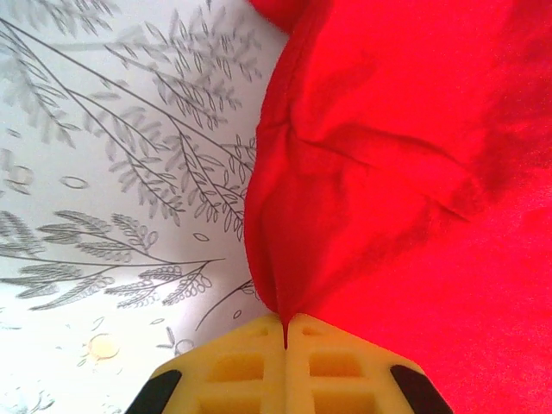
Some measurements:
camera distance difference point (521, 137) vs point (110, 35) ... 2.2 cm
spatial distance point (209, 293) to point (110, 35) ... 9.7 cm
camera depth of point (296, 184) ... 11.7 cm
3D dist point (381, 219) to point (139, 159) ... 9.1 cm
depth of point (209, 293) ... 12.9 cm
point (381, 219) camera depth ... 12.6 cm
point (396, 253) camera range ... 12.8 cm
